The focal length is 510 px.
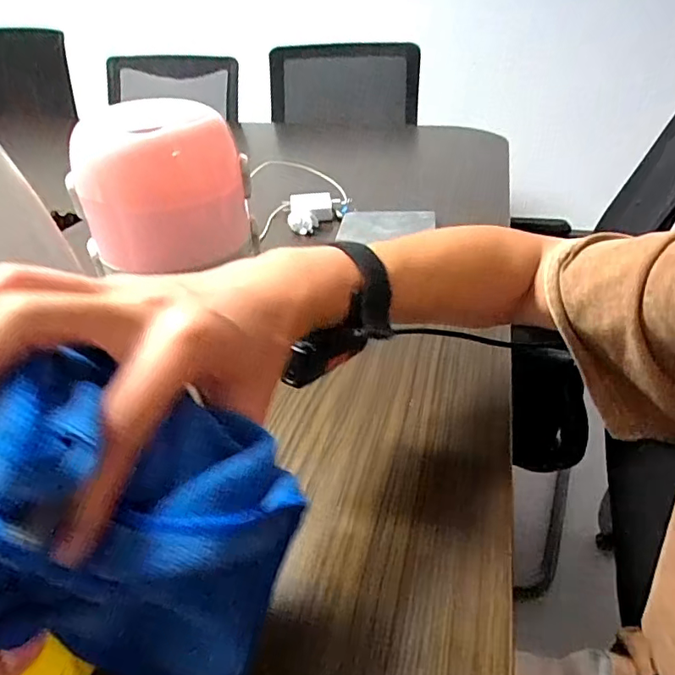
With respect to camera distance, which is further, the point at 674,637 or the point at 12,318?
the point at 674,637

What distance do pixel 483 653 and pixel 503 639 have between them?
18mm

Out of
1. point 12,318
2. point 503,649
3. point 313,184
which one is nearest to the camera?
point 12,318

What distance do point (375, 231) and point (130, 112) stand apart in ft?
1.185

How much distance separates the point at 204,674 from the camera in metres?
0.255

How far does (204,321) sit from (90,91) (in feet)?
5.872

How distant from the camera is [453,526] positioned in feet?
1.227

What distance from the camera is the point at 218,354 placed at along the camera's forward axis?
0.231 m

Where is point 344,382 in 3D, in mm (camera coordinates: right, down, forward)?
(6, 39, 451)

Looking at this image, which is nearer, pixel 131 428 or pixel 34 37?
pixel 131 428

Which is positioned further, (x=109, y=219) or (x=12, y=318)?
(x=109, y=219)

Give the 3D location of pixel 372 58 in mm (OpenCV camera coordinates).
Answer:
(107, -862, 1550)

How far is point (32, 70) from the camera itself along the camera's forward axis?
1.651 m

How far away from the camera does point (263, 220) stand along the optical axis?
0.882 m

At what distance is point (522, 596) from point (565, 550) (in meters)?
0.203

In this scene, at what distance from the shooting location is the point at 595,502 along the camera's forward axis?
1.197 meters

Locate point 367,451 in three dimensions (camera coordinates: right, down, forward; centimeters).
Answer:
(2.4, 9.2, 41.3)

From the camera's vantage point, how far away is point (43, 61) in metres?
1.614

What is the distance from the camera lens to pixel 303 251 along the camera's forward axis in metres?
0.310

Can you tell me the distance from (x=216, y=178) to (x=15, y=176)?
0.202m

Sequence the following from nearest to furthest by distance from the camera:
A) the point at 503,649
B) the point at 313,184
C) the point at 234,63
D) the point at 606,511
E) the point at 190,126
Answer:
the point at 503,649
the point at 190,126
the point at 313,184
the point at 606,511
the point at 234,63

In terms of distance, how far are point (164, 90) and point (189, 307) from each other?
1.670 metres

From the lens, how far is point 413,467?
41.1cm
